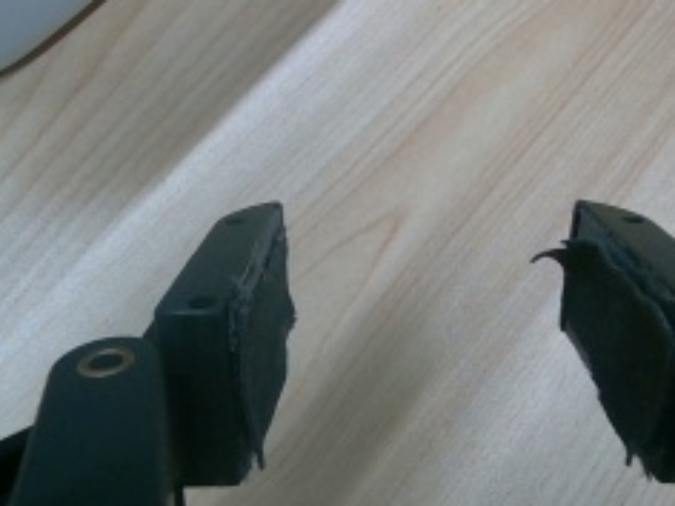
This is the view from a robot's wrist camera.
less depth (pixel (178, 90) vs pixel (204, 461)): pixel (204, 461)
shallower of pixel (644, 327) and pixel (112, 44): pixel (644, 327)
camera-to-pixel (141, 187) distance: 154 mm
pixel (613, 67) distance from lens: 169 mm
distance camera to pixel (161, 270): 149 mm
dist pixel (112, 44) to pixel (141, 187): 40 mm
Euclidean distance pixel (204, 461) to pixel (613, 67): 151 mm
